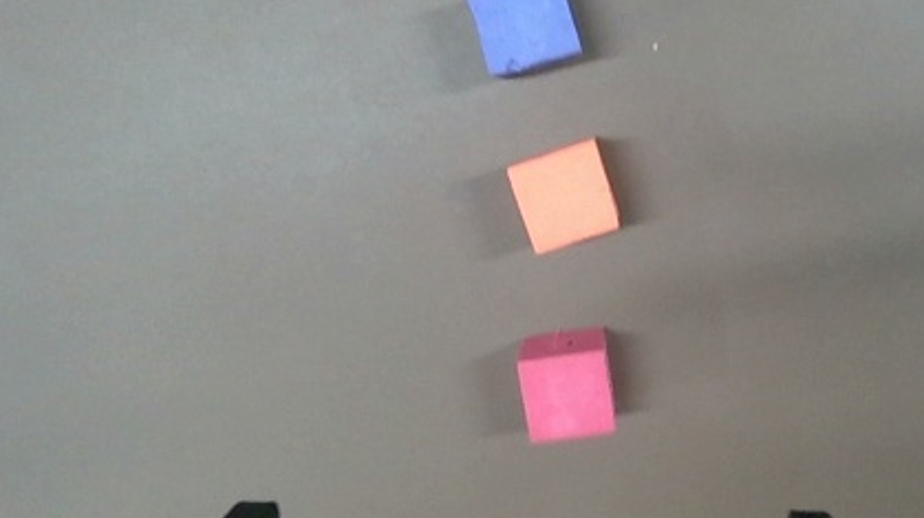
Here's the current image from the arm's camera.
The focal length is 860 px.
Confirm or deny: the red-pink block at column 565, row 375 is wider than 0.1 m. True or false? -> False
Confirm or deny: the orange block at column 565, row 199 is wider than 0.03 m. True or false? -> True
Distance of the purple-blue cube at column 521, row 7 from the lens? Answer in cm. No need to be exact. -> 55 cm
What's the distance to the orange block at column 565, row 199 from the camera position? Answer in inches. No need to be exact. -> 22 in
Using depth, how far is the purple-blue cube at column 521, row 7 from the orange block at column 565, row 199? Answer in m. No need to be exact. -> 0.13 m
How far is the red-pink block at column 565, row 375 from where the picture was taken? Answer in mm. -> 586 mm
